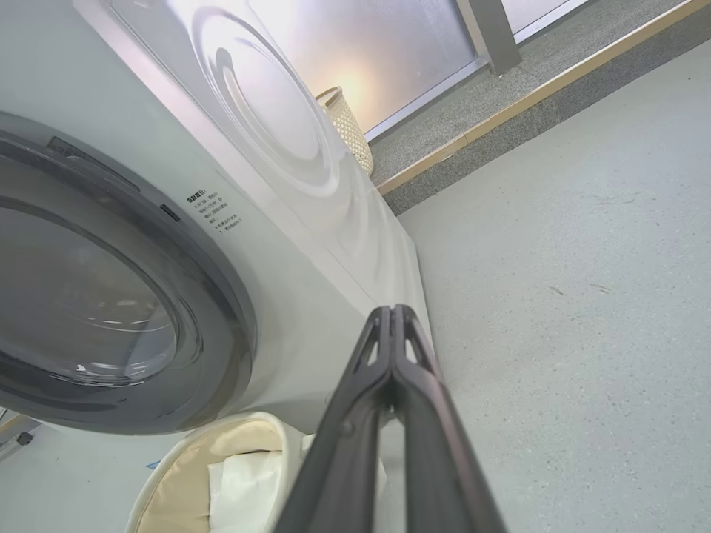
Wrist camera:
Query: What's the depth to point <577, 410>?
Options: 48.0 centimetres | 98.2 centimetres | 201.2 centimetres
Result: 48.0 centimetres
Query: What is the distance between the camera and point <390, 50>?
Options: 209.1 centimetres | 366.7 centimetres | 643.2 centimetres | 119.2 centimetres
Result: 119.2 centimetres
Query: how far between point <577, 410> and point <3, 69>
Options: 34.1 centimetres | 72.5 centimetres
Result: 72.5 centimetres
Query: Tell me the distance from the camera to point <469, 61>.
Options: 121.2 centimetres | 68.5 centimetres
Result: 121.2 centimetres
Query: Find the distance between point <220, 171> and point <469, 61>.
Options: 116.6 centimetres | 63.3 centimetres
Result: 116.6 centimetres
Query: Find the distance between point <220, 171> and the camera.
Options: 19.4 centimetres | 36.8 centimetres
Result: 36.8 centimetres
